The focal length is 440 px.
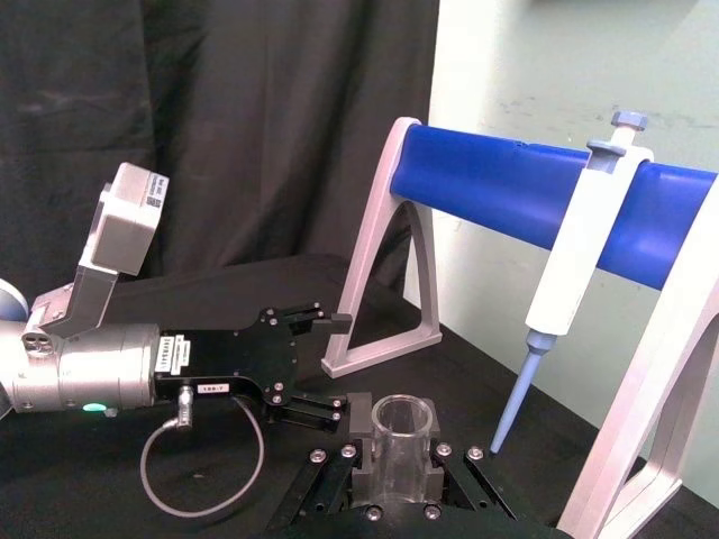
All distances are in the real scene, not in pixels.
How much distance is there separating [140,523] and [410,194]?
0.347m

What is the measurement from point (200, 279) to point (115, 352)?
1.458ft

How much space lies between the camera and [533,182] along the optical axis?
0.320 metres

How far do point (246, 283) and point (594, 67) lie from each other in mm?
630

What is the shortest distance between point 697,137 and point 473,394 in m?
0.451

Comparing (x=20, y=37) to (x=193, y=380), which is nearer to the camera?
(x=193, y=380)

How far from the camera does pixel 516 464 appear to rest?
1.311 ft

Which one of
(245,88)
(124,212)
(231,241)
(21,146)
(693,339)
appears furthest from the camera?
(231,241)

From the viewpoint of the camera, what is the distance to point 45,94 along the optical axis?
0.566 m

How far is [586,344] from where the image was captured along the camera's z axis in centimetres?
76.6

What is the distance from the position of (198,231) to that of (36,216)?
22.6cm

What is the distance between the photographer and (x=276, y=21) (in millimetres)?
665

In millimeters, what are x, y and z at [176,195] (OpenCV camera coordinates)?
(-298, -122, 723)

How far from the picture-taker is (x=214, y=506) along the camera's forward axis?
340 millimetres

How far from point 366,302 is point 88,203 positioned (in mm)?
434

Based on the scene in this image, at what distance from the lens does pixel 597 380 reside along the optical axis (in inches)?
30.09

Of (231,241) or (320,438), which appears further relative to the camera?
(231,241)

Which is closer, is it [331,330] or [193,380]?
[193,380]

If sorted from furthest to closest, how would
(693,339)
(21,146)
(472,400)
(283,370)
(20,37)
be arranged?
(21,146), (20,37), (472,400), (283,370), (693,339)

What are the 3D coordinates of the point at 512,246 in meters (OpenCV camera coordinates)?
(0.300, -0.046, 0.861)

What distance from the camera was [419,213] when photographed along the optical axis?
18.79 inches

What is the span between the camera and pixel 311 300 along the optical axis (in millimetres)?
669

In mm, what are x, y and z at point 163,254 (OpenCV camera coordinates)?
(-337, -27, 760)
